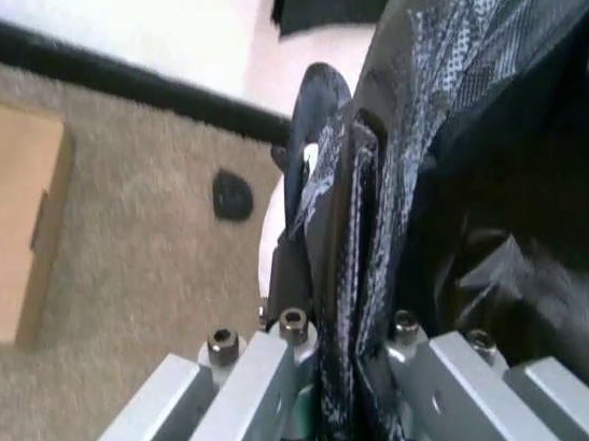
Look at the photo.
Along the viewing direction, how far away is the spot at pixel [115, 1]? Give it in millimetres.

377 mm.

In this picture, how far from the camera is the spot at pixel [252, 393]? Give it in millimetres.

The depth is 71 mm.

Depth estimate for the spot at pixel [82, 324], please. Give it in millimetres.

The camera is 383 mm from the spot at pixel [82, 324].

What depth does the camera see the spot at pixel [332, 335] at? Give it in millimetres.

88 mm, roughly.

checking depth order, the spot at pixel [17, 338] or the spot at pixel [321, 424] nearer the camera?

Going with the spot at pixel [321, 424].

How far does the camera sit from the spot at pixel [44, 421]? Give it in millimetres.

Its depth is about 344 mm.

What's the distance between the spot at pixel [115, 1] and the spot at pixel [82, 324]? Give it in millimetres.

Looks like 265 mm.

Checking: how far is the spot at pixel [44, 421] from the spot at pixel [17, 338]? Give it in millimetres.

I'd say 75 mm.

